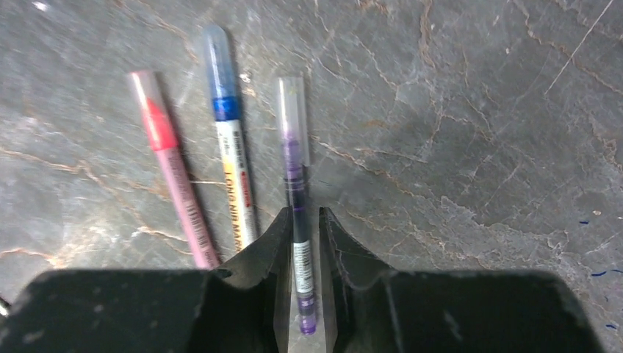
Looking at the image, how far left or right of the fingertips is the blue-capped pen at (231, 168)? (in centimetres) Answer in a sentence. The side-to-side move that centers the gripper on the blue-capped pen at (231, 168) is 4 cm to the left.
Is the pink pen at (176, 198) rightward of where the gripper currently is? No
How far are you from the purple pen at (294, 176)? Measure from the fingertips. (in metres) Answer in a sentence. From the end effector fingertips to the purple pen at (294, 176) it is 0.02 m.
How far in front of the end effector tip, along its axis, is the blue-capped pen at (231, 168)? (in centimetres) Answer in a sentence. The approach-axis offset between the TCP and the blue-capped pen at (231, 168) is 2 cm.
